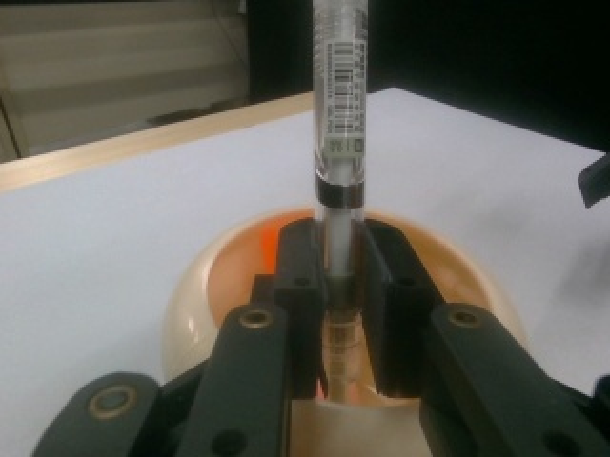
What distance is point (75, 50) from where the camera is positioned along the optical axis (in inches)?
51.44

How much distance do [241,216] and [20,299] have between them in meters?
0.150

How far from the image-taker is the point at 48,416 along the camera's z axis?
0.177 metres

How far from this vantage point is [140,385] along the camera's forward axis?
60mm

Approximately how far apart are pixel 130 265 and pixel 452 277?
0.203 meters

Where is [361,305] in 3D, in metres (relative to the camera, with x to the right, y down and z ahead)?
(0.012, 0.017, 0.093)

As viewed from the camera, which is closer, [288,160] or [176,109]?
[288,160]

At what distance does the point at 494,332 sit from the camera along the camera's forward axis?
0.066 metres

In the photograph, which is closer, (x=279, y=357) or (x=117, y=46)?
(x=279, y=357)

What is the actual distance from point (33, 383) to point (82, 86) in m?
1.436

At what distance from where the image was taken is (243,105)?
188.9cm

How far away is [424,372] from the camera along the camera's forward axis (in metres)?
0.073

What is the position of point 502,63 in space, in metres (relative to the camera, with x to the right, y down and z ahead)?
(0.366, -0.306, 0.771)

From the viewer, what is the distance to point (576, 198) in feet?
1.249

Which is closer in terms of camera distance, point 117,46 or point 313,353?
point 313,353

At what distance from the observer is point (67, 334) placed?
0.213m

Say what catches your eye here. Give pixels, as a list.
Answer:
- slim clear pen (338, 115)
